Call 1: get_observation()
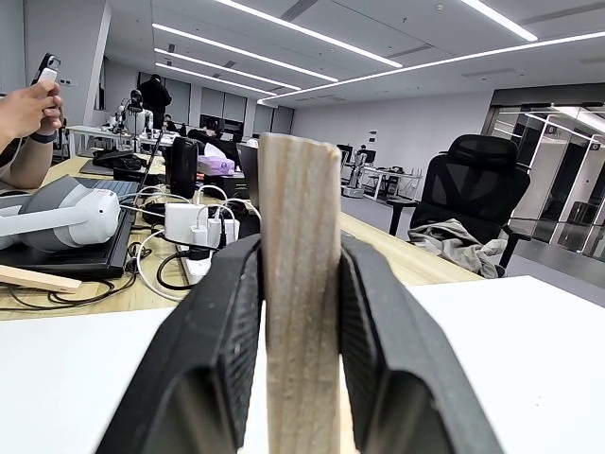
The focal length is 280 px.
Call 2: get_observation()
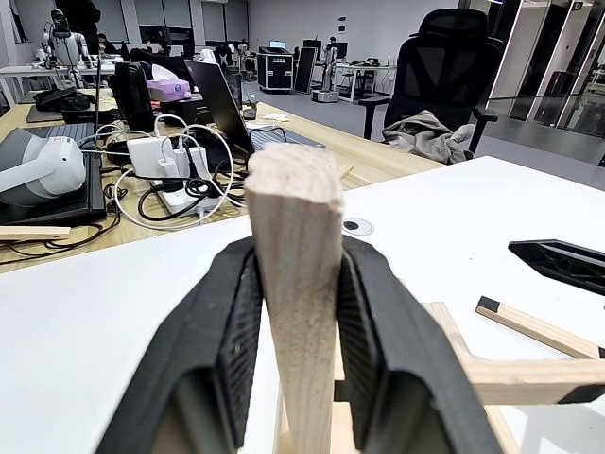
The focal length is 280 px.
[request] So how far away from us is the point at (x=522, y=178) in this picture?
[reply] 66.8 cm
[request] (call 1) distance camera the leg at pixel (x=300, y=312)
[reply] 8.3 cm
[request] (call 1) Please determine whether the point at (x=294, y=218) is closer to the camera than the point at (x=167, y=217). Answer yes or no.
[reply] yes
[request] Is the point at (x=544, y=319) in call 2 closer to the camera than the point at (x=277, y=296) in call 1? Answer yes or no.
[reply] no
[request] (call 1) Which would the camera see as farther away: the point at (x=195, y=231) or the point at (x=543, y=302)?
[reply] the point at (x=543, y=302)
